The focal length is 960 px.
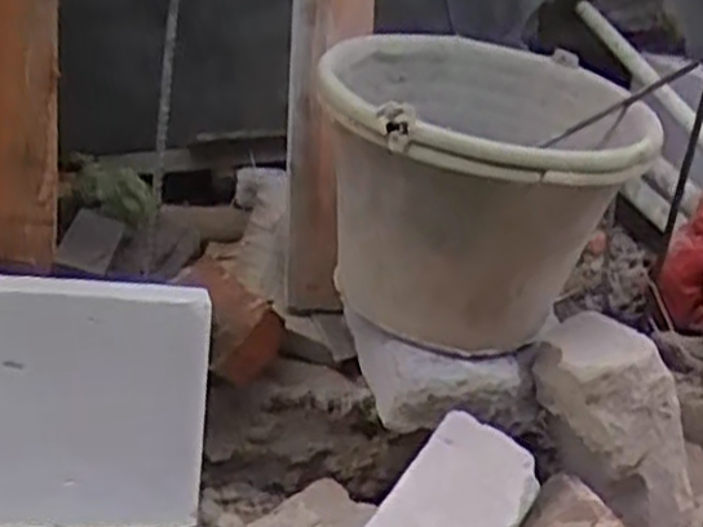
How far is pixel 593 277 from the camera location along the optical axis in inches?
46.56

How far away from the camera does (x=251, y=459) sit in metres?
0.908

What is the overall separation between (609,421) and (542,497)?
9.1 centimetres

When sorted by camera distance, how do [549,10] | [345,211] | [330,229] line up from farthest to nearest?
[549,10] > [330,229] > [345,211]

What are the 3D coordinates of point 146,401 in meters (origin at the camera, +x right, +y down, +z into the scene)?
(-0.178, 0.120, 0.837)

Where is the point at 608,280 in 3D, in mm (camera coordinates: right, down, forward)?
(315, 21, 1182)

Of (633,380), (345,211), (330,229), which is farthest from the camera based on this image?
(330,229)

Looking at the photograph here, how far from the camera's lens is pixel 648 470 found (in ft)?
2.709

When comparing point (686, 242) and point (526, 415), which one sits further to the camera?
point (686, 242)

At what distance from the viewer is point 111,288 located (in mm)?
791

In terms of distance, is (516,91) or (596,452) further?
(516,91)

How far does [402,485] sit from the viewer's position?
2.565 ft

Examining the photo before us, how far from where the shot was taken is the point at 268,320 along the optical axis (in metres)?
0.874

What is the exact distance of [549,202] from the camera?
0.767 meters

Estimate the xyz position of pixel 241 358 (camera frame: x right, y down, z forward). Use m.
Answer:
(-0.099, 0.085, 0.863)

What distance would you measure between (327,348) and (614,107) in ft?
1.149

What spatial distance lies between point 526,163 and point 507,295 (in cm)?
14.4

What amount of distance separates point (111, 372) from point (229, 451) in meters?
0.151

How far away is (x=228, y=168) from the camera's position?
125.0 centimetres

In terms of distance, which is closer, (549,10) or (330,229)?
(330,229)

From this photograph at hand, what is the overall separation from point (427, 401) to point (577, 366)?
132 mm

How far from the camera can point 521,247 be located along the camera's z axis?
793 mm

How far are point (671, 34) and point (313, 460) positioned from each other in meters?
0.871
